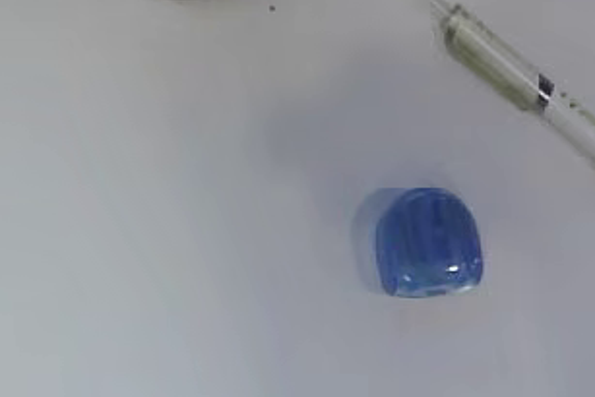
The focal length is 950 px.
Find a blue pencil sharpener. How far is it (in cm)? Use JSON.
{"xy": [429, 256], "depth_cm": 35.3}
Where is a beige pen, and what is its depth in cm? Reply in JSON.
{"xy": [473, 43], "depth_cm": 37.8}
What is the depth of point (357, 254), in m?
0.373
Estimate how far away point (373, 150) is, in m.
0.380
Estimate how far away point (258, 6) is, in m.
0.392
